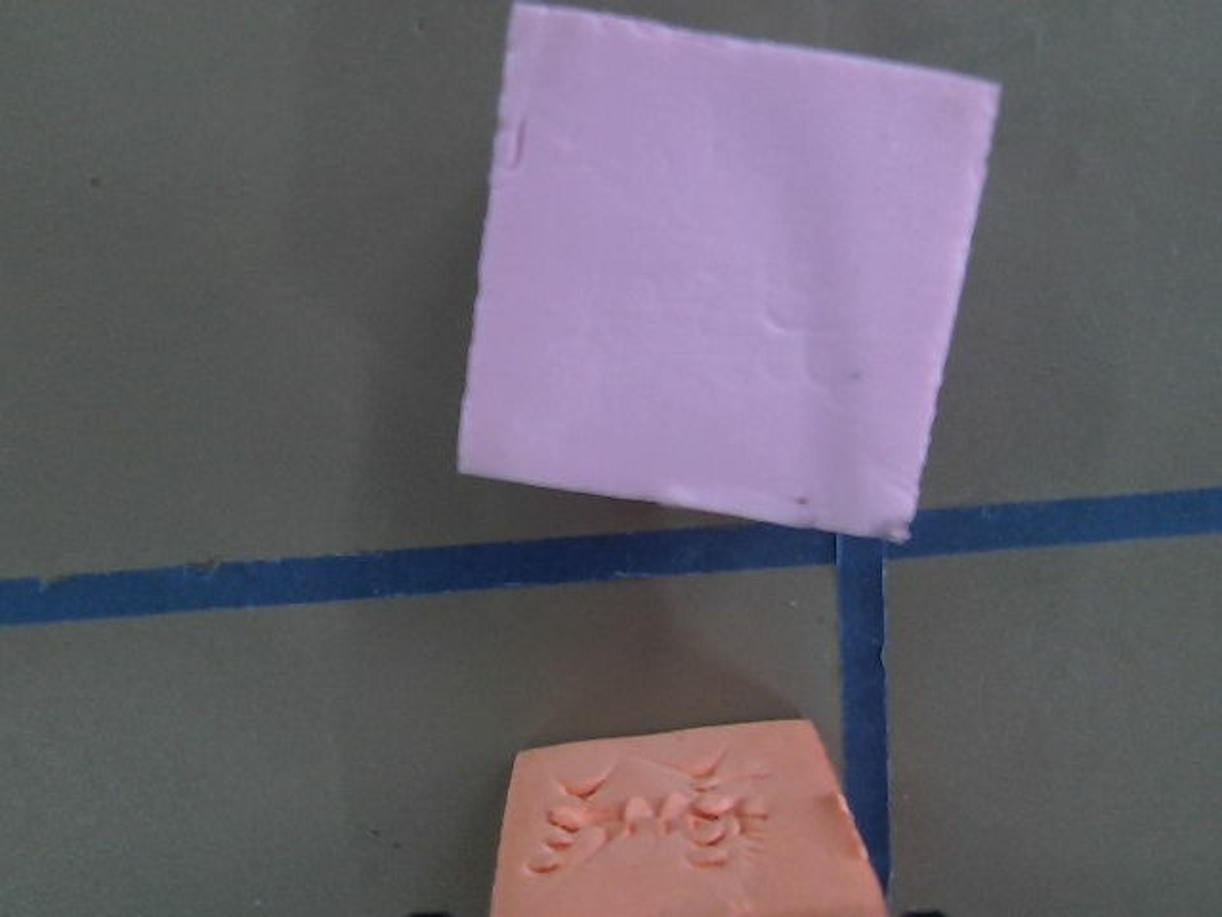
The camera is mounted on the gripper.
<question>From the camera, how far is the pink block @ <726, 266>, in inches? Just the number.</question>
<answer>4.5</answer>
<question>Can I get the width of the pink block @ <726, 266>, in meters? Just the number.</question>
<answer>0.062</answer>
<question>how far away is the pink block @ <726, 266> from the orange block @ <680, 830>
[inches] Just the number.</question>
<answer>3.6</answer>
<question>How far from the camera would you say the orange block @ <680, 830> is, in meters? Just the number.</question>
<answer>0.146</answer>
